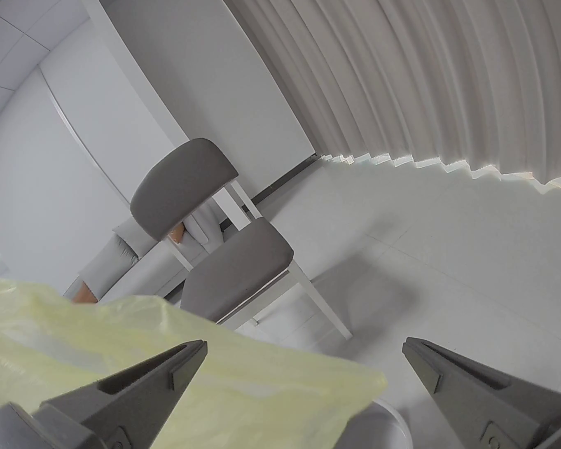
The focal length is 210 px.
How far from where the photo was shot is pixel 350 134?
66.74 inches

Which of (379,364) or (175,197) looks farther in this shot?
(175,197)

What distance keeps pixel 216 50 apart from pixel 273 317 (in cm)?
253.0

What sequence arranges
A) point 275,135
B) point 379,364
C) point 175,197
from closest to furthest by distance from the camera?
1. point 379,364
2. point 175,197
3. point 275,135

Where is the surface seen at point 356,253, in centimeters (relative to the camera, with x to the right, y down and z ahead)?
(36.4, 13.9, 97.4)

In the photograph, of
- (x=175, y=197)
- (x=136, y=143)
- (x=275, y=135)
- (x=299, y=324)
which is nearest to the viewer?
(x=175, y=197)

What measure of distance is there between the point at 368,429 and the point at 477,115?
1.328 meters

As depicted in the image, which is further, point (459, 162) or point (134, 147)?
point (134, 147)

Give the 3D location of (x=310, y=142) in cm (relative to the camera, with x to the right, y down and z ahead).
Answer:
(34.2, -96.8, 241.8)

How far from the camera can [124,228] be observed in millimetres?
1827

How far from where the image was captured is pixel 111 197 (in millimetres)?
1931

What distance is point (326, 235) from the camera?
4.052 feet

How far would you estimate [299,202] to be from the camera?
72.88 inches

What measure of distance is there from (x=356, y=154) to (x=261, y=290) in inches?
66.02

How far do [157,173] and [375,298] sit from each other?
0.907 meters

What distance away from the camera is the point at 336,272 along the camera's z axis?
0.961 metres

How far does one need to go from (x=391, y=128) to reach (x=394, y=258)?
98.7 centimetres

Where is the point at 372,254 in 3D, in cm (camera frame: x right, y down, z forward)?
(42.0, 13.4, 91.2)

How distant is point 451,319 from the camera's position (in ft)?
1.625

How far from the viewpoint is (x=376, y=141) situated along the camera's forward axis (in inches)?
59.89

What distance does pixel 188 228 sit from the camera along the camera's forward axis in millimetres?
1567

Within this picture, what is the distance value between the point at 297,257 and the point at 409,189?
30.86 inches
